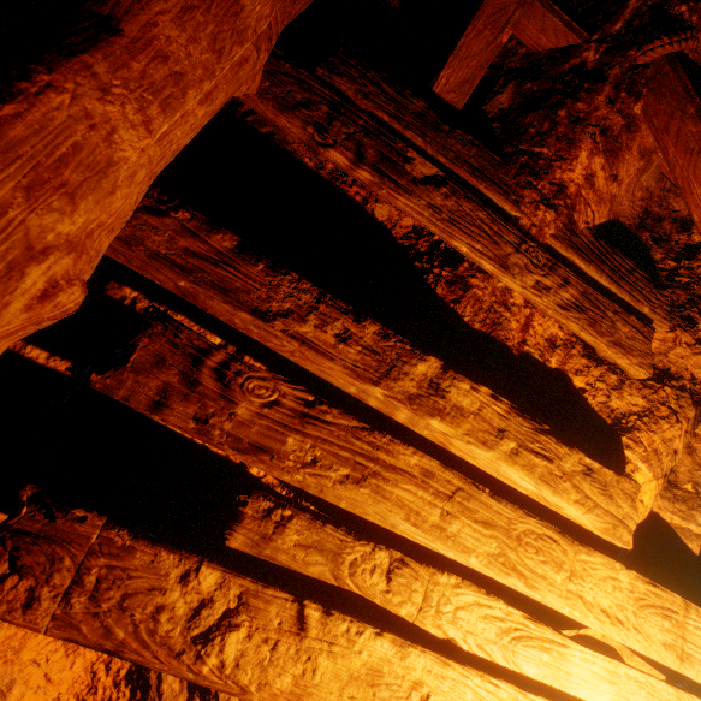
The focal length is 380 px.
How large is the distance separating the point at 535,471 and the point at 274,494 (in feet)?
2.93

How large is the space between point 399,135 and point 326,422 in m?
1.14

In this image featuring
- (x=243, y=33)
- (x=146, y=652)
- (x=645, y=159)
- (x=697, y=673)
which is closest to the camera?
(x=146, y=652)

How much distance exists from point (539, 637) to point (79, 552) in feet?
4.37

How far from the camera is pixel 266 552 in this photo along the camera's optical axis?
0.99 m

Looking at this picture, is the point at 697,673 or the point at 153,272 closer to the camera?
the point at 153,272

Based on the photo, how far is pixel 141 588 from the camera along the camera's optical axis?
2.84 ft

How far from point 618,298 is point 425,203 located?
3.39 ft

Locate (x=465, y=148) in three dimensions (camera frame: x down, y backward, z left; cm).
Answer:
(-82, -159, -47)

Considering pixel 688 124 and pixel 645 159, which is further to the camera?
pixel 645 159

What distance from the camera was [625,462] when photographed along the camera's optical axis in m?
1.62

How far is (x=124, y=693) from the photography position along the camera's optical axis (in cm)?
129

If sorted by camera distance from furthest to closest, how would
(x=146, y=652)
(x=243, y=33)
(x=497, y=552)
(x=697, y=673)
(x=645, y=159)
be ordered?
(x=645, y=159)
(x=697, y=673)
(x=497, y=552)
(x=243, y=33)
(x=146, y=652)

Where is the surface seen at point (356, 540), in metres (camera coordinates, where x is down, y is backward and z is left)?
(0.54, -1.08, -0.02)

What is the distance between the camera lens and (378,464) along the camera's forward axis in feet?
3.76

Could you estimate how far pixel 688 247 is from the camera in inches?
76.1

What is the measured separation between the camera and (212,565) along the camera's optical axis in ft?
3.06

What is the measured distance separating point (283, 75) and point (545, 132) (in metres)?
1.12

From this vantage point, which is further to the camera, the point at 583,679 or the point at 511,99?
the point at 511,99

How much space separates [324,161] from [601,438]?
1675mm

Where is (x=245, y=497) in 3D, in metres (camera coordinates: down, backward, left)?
(0.39, -1.00, 0.28)

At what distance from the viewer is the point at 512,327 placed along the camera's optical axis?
1.63 m

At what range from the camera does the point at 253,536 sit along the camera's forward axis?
982 mm
